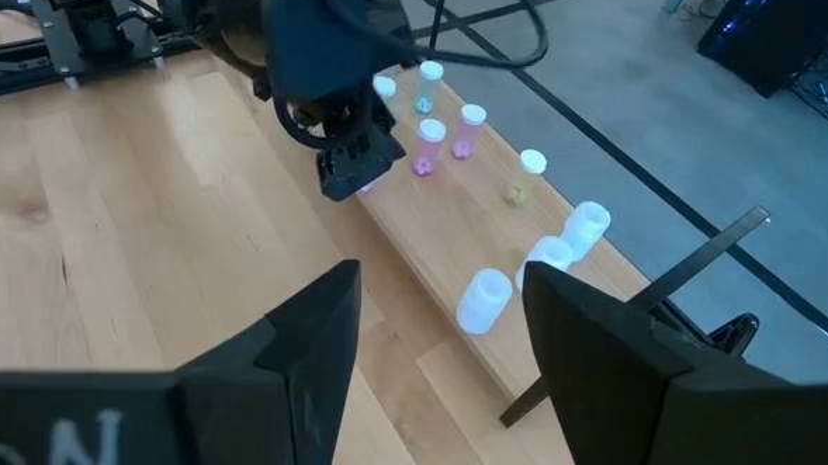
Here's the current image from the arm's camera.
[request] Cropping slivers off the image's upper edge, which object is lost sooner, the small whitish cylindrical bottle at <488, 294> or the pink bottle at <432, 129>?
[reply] the pink bottle
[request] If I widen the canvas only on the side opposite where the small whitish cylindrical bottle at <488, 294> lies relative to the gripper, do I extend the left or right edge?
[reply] left
